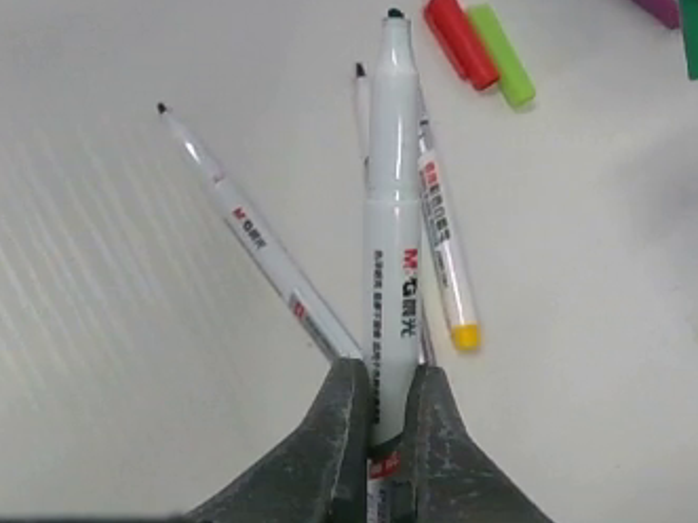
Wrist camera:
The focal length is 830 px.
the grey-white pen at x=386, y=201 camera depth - 13.6 centimetres
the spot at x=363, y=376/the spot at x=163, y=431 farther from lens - the spot at x=163, y=431
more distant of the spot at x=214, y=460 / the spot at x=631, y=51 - the spot at x=631, y=51
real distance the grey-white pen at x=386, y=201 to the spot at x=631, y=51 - 26.4 centimetres
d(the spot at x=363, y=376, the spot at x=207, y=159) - 15.3 centimetres
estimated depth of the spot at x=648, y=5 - 36.3 centimetres
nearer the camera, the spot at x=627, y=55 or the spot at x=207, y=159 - the spot at x=207, y=159
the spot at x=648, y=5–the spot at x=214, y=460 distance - 27.2 centimetres
